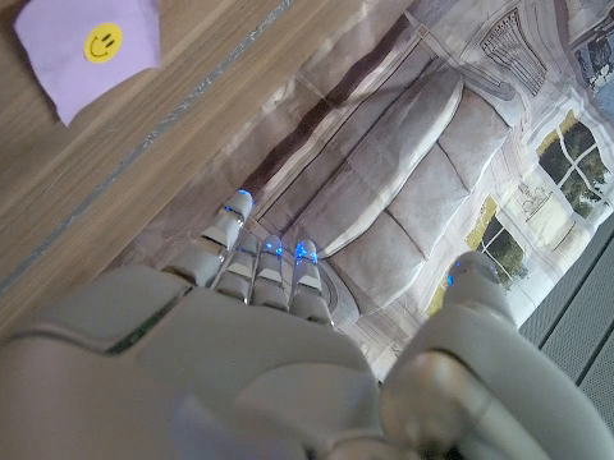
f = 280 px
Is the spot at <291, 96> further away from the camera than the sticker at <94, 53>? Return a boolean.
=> true
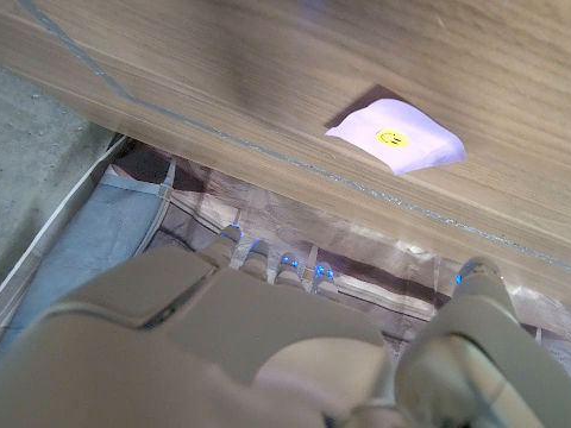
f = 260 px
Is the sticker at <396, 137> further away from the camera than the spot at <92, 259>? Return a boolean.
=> false
